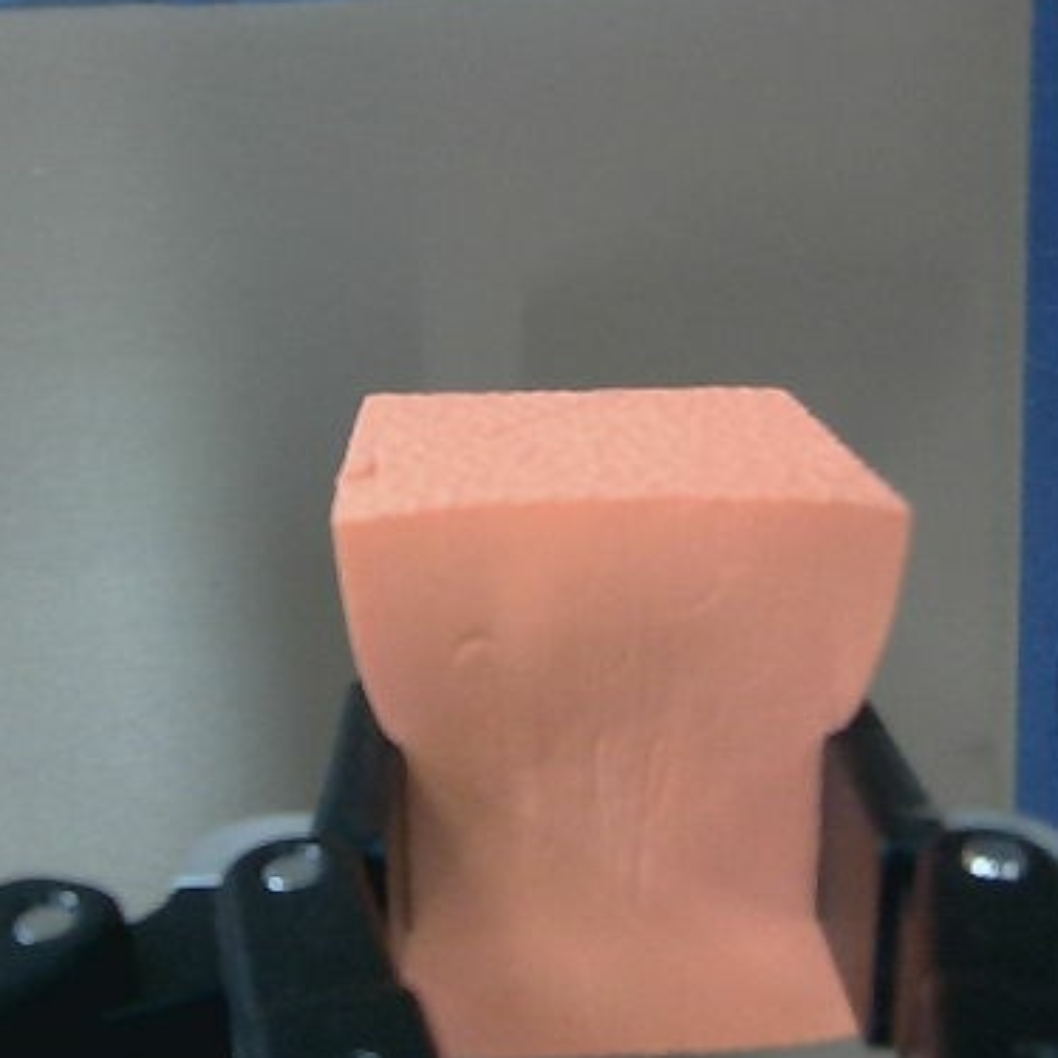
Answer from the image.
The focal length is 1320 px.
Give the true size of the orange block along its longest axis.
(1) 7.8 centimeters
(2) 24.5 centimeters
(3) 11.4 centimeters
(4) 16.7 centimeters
1

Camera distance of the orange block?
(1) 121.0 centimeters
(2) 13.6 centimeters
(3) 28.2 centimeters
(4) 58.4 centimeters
2

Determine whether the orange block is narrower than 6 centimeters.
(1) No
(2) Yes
2

